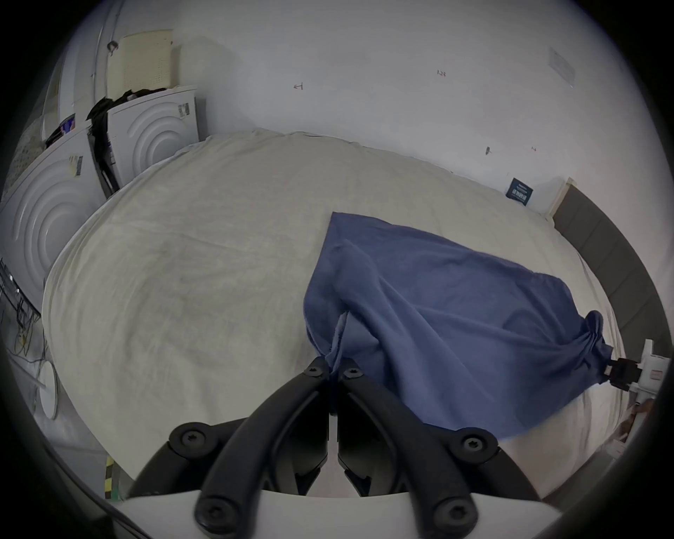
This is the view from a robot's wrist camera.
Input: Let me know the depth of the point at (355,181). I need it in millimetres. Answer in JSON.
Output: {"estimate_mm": 445}
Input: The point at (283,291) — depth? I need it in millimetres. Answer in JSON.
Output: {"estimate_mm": 224}
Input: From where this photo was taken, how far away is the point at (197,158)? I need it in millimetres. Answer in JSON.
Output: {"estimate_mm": 507}
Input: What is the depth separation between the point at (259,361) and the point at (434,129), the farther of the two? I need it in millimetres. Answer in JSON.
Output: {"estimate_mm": 544}
